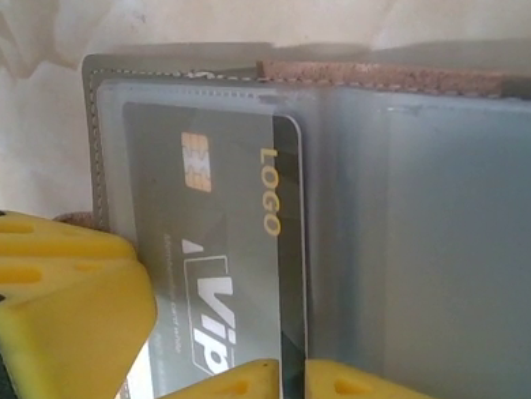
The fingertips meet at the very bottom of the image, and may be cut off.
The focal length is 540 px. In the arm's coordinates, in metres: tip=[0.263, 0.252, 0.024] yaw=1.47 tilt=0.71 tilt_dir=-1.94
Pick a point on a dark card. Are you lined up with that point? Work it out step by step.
Dark card: pixel (215, 244)
Where the gripper would land if it went straight down: (321, 364)
Gap right in the image ~ -0.026 m
Gap up in the image ~ 0.017 m
Image right, in the arm's axes = (cos(yaw), sin(yaw)) = (cos(1.47), sin(1.47)) = (0.101, 0.995)
Image up, in the arm's axes = (-sin(yaw), cos(yaw)) = (-0.995, 0.101)
Move = gap right * image right + gap up * image up = -0.026 * (0.101, 0.995) + 0.017 * (-0.995, 0.101) = (-0.020, -0.024) m
New position = tip + move = (0.263, 0.252) + (-0.020, -0.024) = (0.243, 0.228) m
Distance to move = sqrt((-0.020)**2 + (-0.024)**2) = 0.031 m
Lined up (within 0.02 m)? 0.031 >= 0.02, so no
